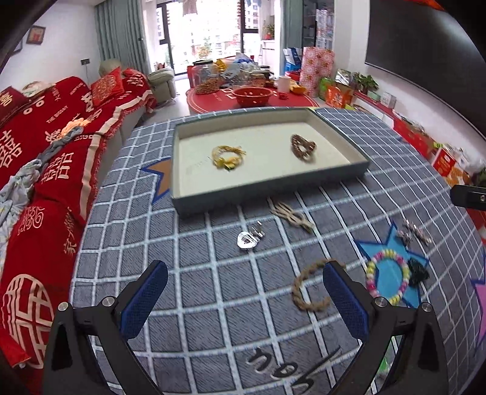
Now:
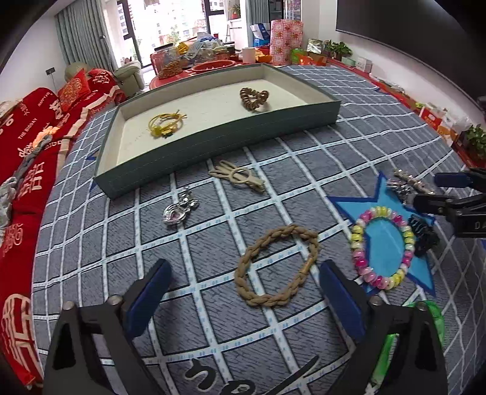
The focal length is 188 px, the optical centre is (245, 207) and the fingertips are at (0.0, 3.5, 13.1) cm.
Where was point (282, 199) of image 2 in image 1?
[323, 239]
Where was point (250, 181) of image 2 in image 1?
[303, 224]
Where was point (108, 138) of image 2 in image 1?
[175, 160]
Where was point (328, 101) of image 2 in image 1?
[362, 159]
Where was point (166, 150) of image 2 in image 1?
[238, 189]
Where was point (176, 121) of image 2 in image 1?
[238, 157]
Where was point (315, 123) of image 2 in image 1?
[348, 176]
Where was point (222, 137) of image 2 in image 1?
[281, 184]
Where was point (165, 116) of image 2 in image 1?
[225, 148]
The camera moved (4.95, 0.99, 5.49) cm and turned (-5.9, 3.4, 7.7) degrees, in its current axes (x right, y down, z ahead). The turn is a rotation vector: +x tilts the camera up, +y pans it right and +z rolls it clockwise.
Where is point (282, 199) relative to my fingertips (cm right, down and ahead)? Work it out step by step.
Same point in image 1: (323, 239)
Lens distortion: too large to triangulate
Depth by eye ≈ 14.9 cm
Right of the camera = (x - centre x) · depth / focal length = (282 - 245) · 14.9 / 188 = 2.9 cm
Down from the camera = (y - centre y) · depth / focal length = (199 - 207) · 14.9 / 188 = -0.6 cm
From the fingertips = (right, down, depth) - fingertips = (2.9, -0.6, 14.9) - (0.0, 3.5, 13.1) = (2.9, -4.1, 1.8) cm
If I closed now, would that point be between the fingertips? no
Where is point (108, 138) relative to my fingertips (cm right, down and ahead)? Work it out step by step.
Same point in image 1: (175, 160)
Lens distortion: too large to triangulate
Depth by eye ≈ 18.6 cm
Right of the camera ≈ -18.0 cm
Down from the camera ≈ -9.1 cm
From the fingertips = (right, down, depth) - fingertips = (-18.0, -9.1, 18.6) - (0.0, 3.5, 13.1) = (-18.0, -12.6, 5.5) cm
If I closed now, would that point be between the fingertips? no
